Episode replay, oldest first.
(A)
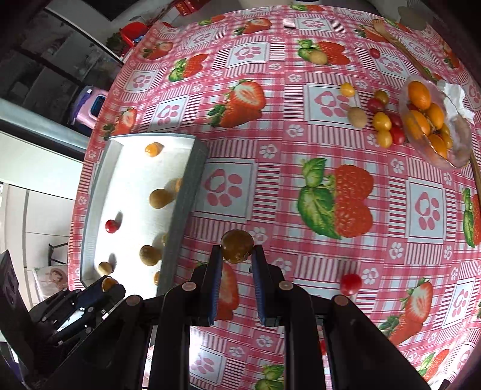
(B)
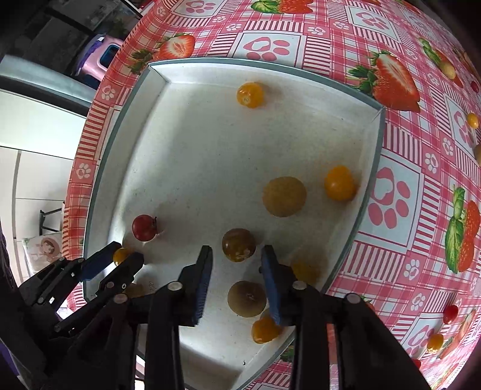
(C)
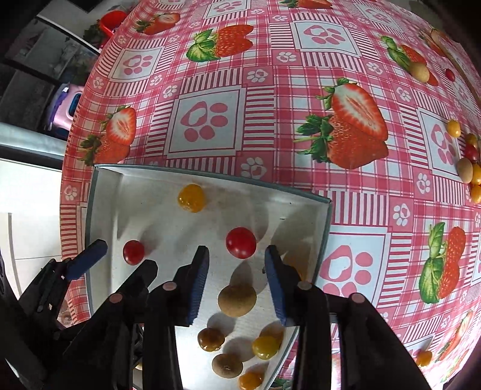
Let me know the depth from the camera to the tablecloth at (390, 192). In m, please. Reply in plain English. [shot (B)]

Roughly 0.103 m.

